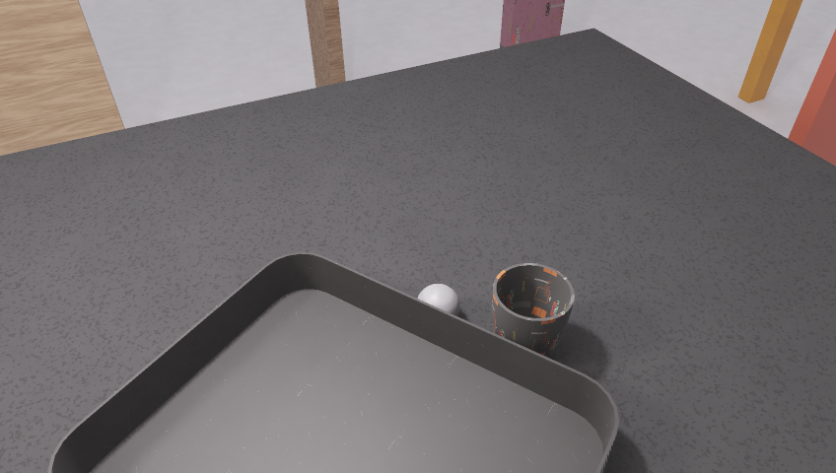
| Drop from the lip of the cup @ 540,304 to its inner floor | 6.2 centimeters |
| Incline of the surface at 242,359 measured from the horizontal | 0° |
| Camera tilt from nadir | 49° |
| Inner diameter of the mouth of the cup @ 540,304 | 6.1 centimeters |
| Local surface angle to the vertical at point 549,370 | 0° |
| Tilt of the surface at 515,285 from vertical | 4° |
